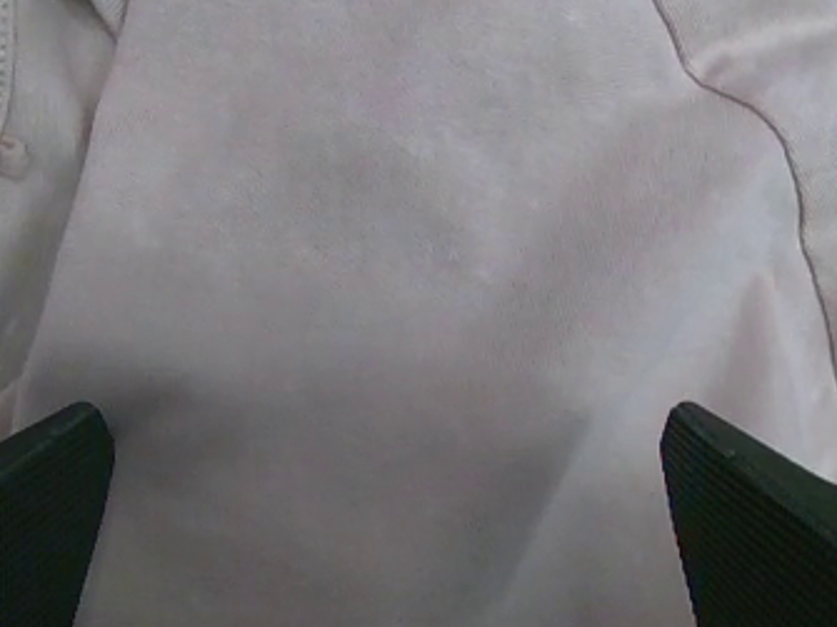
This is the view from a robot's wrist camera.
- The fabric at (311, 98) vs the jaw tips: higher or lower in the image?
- higher
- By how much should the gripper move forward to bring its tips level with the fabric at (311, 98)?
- around 50 mm
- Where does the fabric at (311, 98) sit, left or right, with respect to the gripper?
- left
